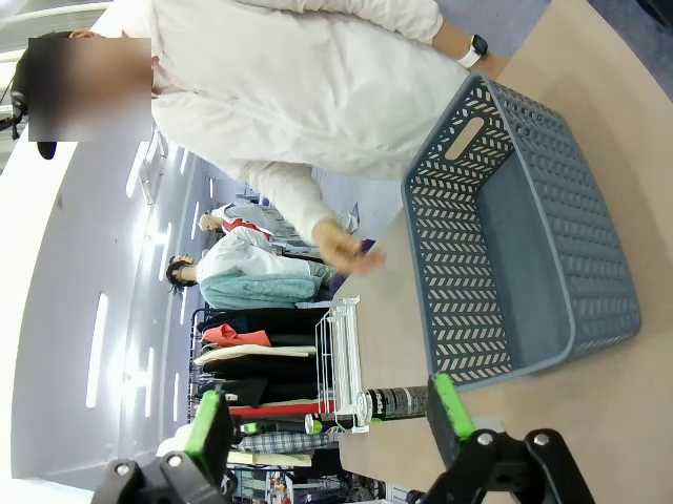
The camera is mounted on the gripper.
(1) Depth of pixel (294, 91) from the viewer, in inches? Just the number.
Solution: 23.7
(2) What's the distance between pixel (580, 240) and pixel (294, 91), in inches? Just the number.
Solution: 19.5
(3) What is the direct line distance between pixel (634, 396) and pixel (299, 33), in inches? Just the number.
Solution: 26.5
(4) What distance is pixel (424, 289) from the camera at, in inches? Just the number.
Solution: 18.9
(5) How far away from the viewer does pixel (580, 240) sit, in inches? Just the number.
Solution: 12.3
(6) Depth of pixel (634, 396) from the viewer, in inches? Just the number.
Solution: 11.7
